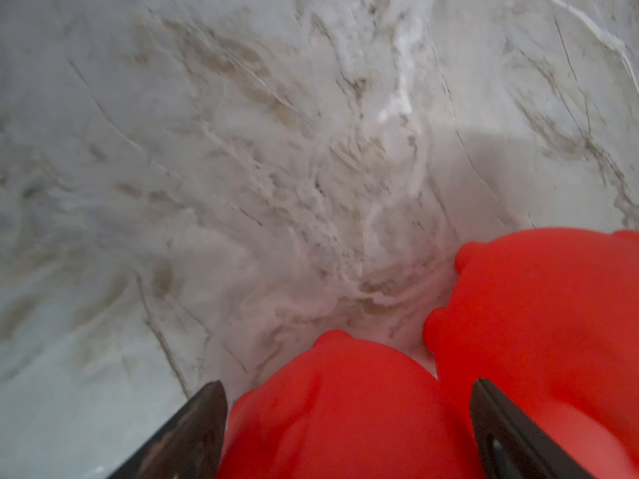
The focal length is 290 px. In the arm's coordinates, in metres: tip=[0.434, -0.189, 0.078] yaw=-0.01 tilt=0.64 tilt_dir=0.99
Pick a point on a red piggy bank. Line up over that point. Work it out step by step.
Red piggy bank: pixel (571, 318)
Going straight down, the gripper lands at: (350, 395)
Gap right in the image ≈ 0.080 m
Gap up in the image ≈ 0.020 m
Image right, in the arm's axes = (cos(yaw), sin(yaw)) = (cos(-0.01), sin(-0.01)) = (1.000, -0.010)
Image up, in the arm's axes = (-sin(yaw), cos(yaw)) = (0.010, 1.000)
Move = gap right × image right + gap up × image up = 0.080 × (1.000, -0.010) + 0.020 × (0.010, 1.000) = (0.080, 0.019) m
Target = tip + move = (0.434, -0.189) + (0.080, 0.019) = (0.514, -0.170) m
Length of the move = √(0.080² + 0.019²) = 0.082 m
Already lined up (within 0.02 m)? 0.082 ≥ 0.02, so no
